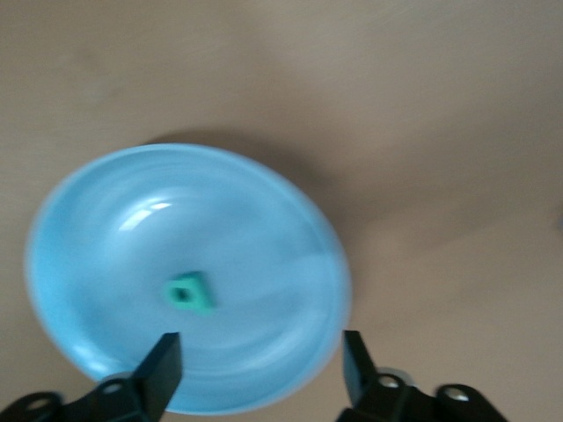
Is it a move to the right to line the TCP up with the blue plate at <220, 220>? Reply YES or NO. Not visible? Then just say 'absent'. NO
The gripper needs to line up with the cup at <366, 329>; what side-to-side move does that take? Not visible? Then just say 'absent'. absent
